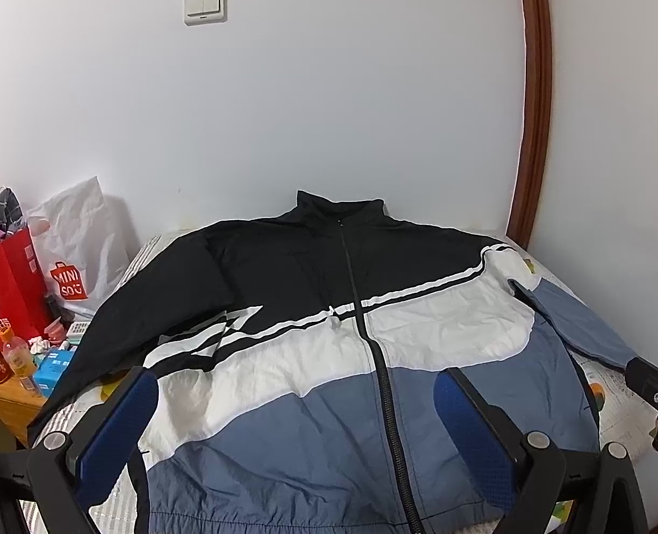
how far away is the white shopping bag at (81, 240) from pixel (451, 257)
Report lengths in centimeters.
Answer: 75.2 centimeters
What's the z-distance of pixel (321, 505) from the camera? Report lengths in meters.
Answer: 0.215 meters
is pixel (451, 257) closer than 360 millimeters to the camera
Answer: no
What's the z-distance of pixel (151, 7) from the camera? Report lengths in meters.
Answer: 0.444 meters
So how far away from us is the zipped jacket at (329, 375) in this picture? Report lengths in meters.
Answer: 0.342 meters
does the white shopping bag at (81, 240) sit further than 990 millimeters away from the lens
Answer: no
